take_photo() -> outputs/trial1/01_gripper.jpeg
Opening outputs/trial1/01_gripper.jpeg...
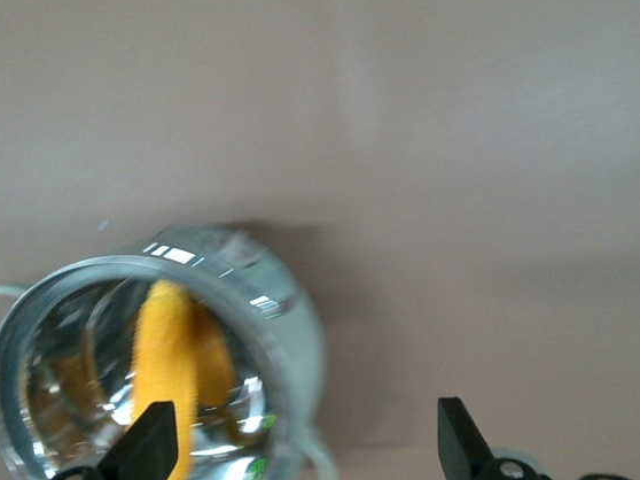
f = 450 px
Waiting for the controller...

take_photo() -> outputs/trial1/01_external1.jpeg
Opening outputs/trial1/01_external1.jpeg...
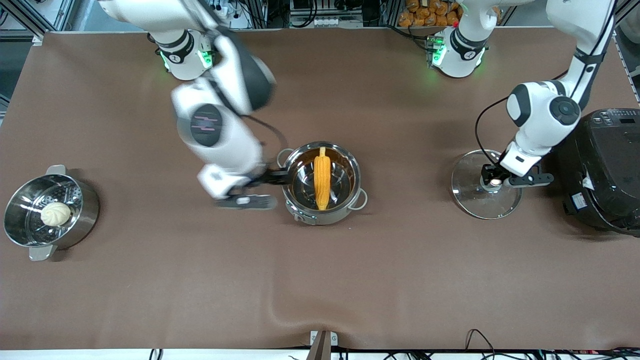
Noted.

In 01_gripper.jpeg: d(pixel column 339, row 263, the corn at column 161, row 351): 17.8 cm.
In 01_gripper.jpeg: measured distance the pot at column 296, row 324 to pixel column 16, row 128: 33.8 cm.
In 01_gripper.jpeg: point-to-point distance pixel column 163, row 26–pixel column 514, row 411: 48.5 cm.
